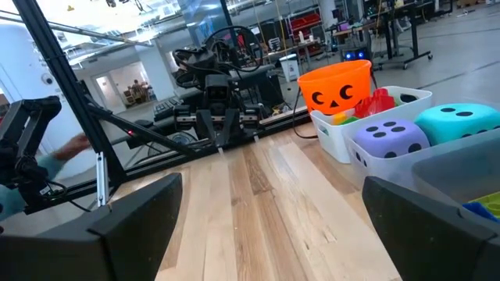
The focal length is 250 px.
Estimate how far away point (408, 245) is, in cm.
8.1
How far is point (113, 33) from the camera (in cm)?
450.5
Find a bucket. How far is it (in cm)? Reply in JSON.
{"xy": [333, 85], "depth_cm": 57.1}
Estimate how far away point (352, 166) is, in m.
0.432
